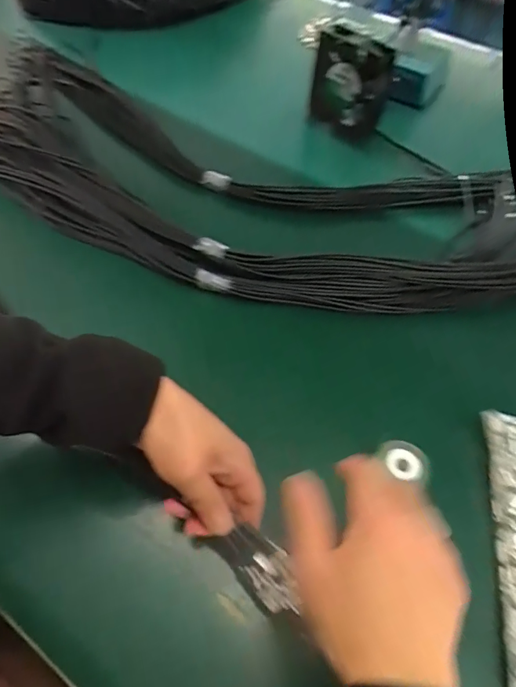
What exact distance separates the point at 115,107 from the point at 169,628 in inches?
25.96

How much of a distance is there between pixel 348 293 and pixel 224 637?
1.188 ft

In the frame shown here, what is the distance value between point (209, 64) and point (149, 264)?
2.006 ft

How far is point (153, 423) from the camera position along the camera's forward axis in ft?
0.964

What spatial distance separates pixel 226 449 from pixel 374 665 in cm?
15.3

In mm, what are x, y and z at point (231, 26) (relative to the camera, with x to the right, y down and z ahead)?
(-54, -653, 898)

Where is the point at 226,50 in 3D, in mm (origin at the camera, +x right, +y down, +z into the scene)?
(-65, -610, 907)

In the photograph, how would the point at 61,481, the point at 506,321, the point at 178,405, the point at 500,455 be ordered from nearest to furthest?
the point at 178,405, the point at 500,455, the point at 61,481, the point at 506,321

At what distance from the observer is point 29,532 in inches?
16.73

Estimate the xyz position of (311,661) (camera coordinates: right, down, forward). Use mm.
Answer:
(46, 275, 376)

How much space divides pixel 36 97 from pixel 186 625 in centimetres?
73.6

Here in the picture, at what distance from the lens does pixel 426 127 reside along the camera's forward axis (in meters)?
0.852

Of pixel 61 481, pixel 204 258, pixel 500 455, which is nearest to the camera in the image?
pixel 500 455

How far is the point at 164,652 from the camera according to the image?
0.404 m

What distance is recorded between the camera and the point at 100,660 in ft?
1.343

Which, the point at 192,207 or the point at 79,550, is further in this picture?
the point at 192,207

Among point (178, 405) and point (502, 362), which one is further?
point (502, 362)

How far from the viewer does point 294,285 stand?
1.567 ft

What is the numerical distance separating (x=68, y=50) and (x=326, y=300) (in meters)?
0.684

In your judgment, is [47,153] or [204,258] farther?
[47,153]

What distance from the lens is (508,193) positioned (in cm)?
58.4

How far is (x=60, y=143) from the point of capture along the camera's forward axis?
0.562 metres

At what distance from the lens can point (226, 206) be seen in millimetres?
579
